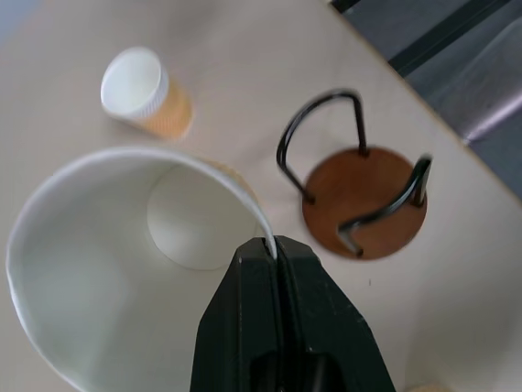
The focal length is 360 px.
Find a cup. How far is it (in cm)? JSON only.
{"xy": [140, 95], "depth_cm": 33.6}
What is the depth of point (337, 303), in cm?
6.7
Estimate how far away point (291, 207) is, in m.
0.34
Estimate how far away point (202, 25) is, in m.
0.42
